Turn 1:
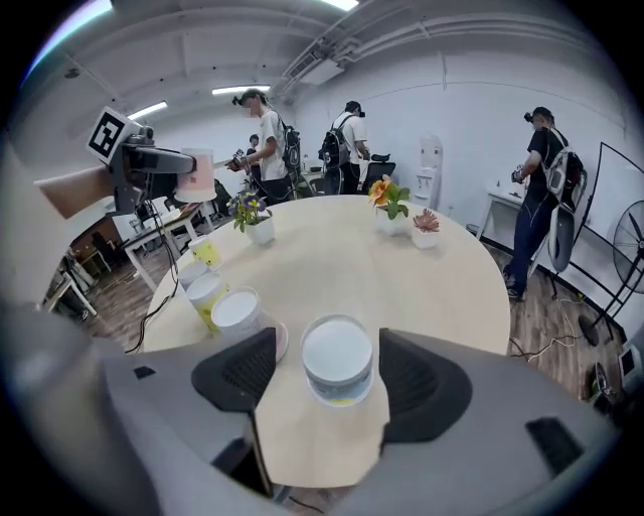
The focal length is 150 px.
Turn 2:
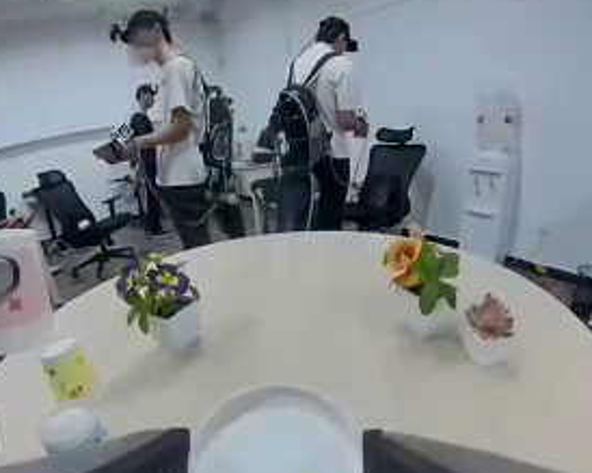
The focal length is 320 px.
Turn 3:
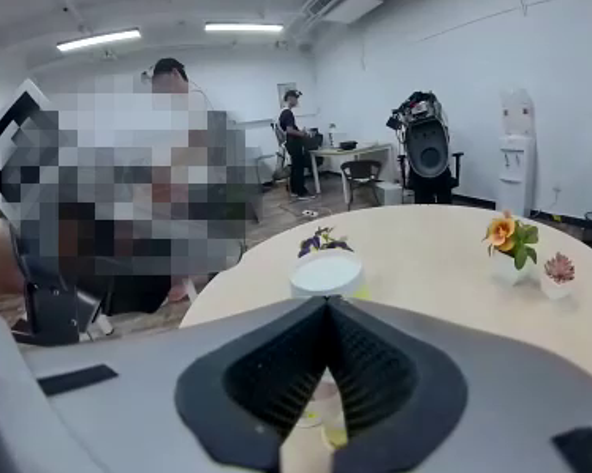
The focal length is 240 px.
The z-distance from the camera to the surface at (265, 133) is four thousand five hundred forty-three millimetres.
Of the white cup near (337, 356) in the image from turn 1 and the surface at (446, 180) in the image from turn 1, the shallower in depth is the white cup near (337, 356) in the image from turn 1.
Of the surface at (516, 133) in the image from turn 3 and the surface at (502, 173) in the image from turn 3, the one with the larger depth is the surface at (502, 173) in the image from turn 3.
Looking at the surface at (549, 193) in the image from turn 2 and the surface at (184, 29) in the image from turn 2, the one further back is the surface at (184, 29) in the image from turn 2.
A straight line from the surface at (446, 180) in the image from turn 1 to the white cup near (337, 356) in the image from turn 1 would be two thousand six hundred one millimetres long.
